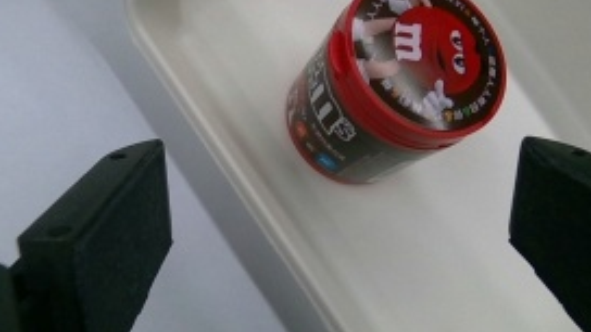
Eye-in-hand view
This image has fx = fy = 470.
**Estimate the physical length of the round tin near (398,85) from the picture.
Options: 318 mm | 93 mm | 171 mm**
93 mm

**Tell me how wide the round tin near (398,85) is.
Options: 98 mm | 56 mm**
56 mm

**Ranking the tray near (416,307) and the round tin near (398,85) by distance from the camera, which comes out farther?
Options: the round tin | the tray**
the tray

